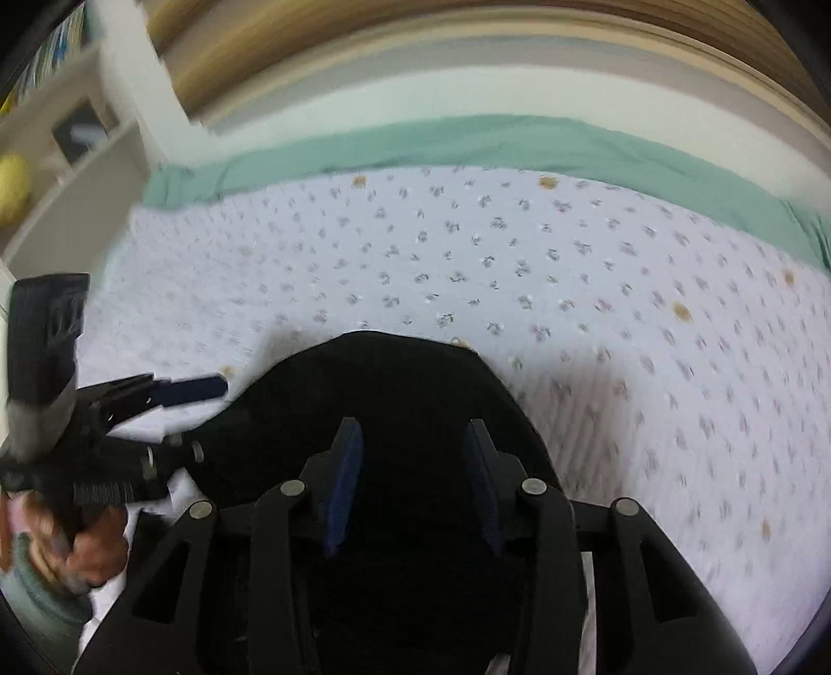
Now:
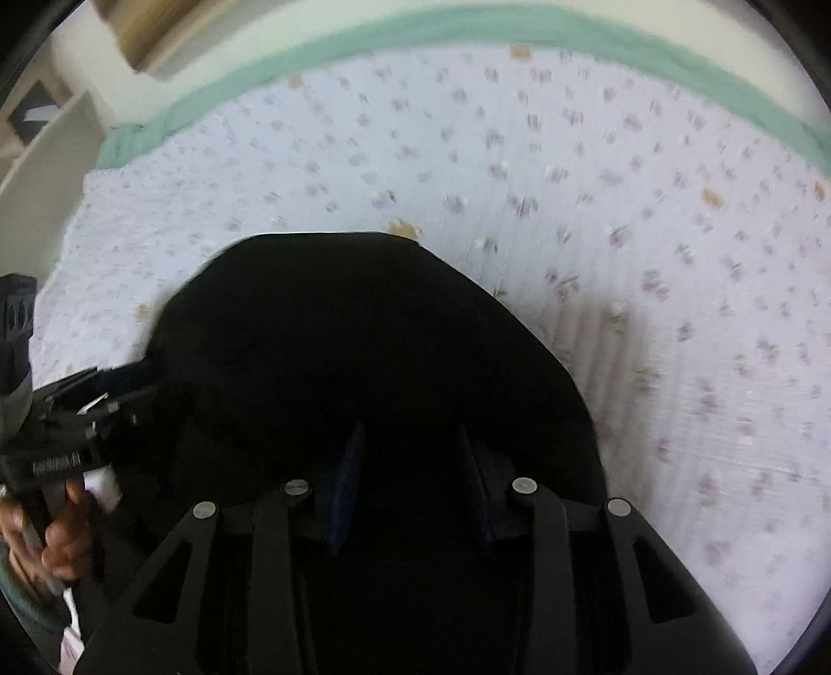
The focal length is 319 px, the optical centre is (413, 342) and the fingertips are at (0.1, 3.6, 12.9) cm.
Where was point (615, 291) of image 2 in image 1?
[594, 394]
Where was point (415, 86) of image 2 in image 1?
[464, 209]
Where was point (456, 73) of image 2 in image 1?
[496, 199]
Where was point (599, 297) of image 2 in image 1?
[582, 399]
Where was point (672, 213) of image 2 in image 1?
[644, 330]
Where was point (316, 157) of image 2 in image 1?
[382, 264]
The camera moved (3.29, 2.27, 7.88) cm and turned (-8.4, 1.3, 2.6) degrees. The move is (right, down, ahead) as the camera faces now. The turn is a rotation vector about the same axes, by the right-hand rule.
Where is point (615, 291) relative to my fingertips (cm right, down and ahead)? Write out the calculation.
In image 1: (594, 394)
Lens distortion: too large to triangulate
Depth by eye ≈ 11.6 cm
Right of the camera ≈ 8.6 cm
Down from the camera ≈ -2.2 cm
From the fingertips = (right, down, depth) - fingertips = (8.6, -2.2, 11.6) - (0.1, 3.6, 12.9) = (8.5, -5.8, -1.3) cm
If I closed now, would that point be between the fingertips? no
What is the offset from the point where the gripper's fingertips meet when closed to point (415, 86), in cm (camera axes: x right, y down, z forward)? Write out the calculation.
In image 1: (464, 209)
Lens distortion: too large to triangulate
Depth by eye ≈ 18.3 cm
Right of the camera ≈ 0.1 cm
Down from the camera ≈ -19.2 cm
From the fingertips = (right, down, depth) - fingertips = (0.1, -19.2, 18.3) - (0.1, 3.6, 12.9) = (0.0, -22.8, 5.4) cm
If I closed now, would that point be between the fingertips? no
